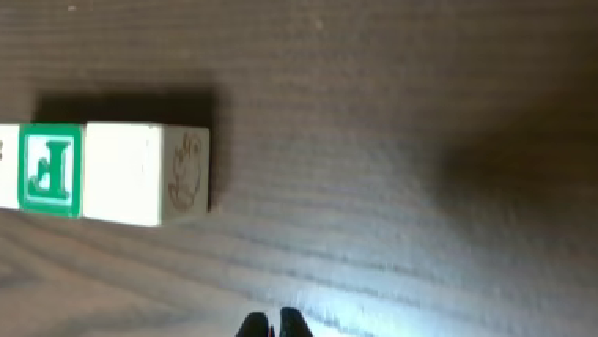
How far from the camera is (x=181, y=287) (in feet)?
0.595

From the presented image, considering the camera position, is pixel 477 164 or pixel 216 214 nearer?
pixel 477 164

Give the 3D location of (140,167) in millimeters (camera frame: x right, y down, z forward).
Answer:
(-47, 0, 149)

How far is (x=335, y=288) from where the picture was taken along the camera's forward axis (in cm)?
16.0

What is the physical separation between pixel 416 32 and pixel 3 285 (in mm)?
200

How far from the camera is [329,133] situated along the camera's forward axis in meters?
0.160

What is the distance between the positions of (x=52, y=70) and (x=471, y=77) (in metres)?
0.160

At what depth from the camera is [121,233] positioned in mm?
191

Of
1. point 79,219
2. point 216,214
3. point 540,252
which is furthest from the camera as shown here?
point 79,219

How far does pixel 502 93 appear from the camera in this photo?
0.141 metres

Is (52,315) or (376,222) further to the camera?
(52,315)

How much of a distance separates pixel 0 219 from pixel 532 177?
0.685ft

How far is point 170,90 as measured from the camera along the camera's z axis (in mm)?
181

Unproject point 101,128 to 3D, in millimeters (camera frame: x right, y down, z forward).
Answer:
(-61, -13, 155)

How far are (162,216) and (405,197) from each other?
7.2 centimetres

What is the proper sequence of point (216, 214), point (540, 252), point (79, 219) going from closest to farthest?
point (540, 252) → point (216, 214) → point (79, 219)

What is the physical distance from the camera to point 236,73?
0.561 feet

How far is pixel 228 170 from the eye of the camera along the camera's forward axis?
0.173 m

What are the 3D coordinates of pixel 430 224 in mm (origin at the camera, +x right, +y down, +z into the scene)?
(37, 16, 149)

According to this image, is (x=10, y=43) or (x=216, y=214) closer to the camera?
(x=216, y=214)

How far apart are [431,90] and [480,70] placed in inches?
0.54

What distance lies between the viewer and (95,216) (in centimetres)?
15.5

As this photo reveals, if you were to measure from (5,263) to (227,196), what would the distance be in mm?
117
